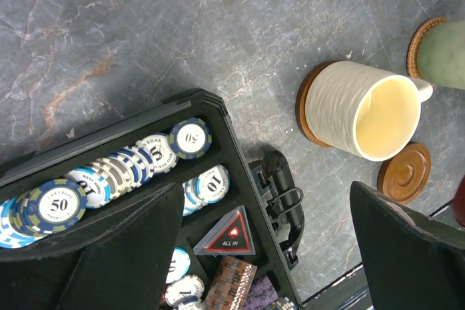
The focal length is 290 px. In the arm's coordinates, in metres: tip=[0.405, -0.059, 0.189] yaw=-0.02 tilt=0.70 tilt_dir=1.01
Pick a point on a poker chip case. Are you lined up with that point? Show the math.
Poker chip case: at (35, 168)
Where the gripper would land if lowered straight down: (206, 131)
Offset right in the picture ≈ -0.131 m
Offset up in the picture ≈ -0.013 m
Picture right, in the arm's axes = (cos(yaw), sin(yaw)) = (cos(-0.02), sin(-0.02)) = (1.000, -0.020)
Picture up, in the arm's axes = (-sin(yaw), cos(yaw)) = (0.020, 1.000)
Move = offset right × picture right + offset up × picture up = -0.131 × (1.000, -0.020) + (-0.013) × (0.020, 1.000) = (-0.131, -0.010) m
New position = tip + move = (0.405, -0.059) + (-0.131, -0.010) = (0.274, -0.069) m
Distance to move = √((-0.131)² + (-0.010)²) = 0.131 m
Lined up (within 0.02 m)? 0.131 ≥ 0.02, so no
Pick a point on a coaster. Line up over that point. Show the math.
Coaster: at (436, 21)
Where the gripper would land if lowered straight down: (206, 131)
Offset right in the picture ≈ 0.337 m
Offset up in the picture ≈ 0.117 m
Picture right, in the arm's axes = (cos(yaw), sin(yaw)) = (cos(-0.02), sin(-0.02)) = (1.000, -0.020)
Picture up, in the arm's axes = (-sin(yaw), cos(yaw)) = (0.020, 1.000)
Move = offset right × picture right + offset up × picture up = 0.337 × (1.000, -0.020) + 0.117 × (0.020, 1.000) = (0.339, 0.110) m
New position = tip + move = (0.405, -0.059) + (0.339, 0.110) = (0.744, 0.051) m
Distance to move = √(0.339² + 0.110²) = 0.356 m
Lined up to begin with (within 0.02 m)? 0.356 ≥ 0.02, so no
